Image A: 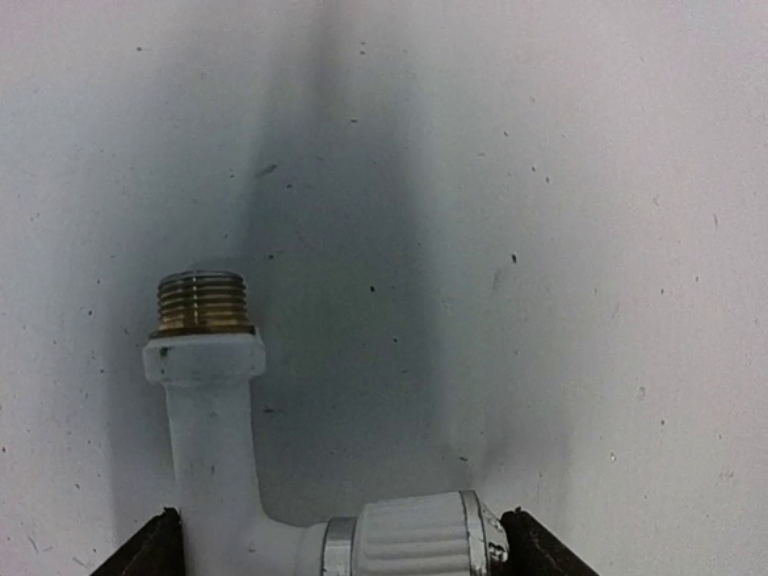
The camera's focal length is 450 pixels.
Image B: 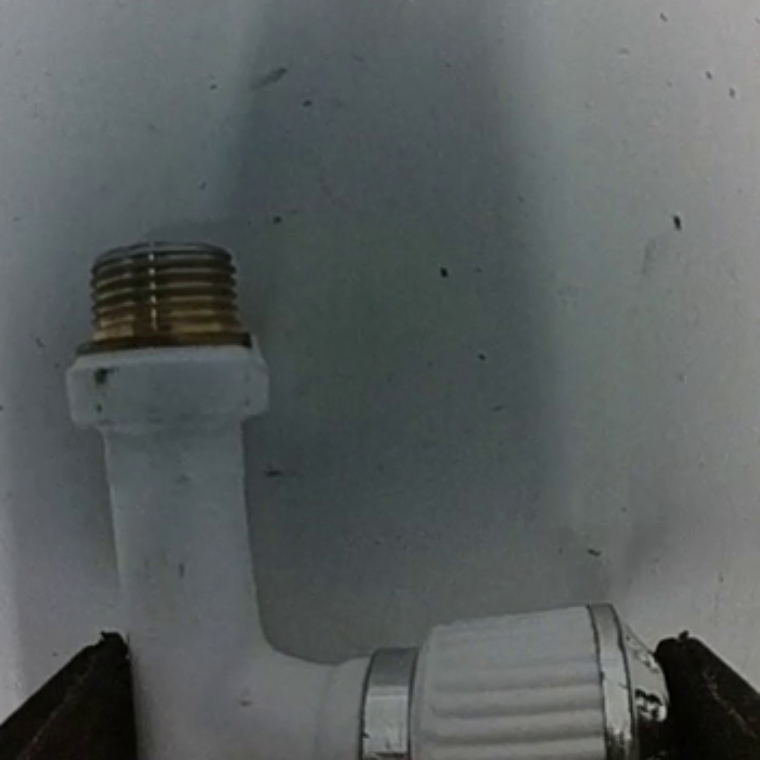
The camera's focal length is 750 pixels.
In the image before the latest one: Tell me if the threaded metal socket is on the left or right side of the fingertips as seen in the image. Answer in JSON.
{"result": "left"}
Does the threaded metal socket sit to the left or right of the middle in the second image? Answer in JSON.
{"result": "left"}
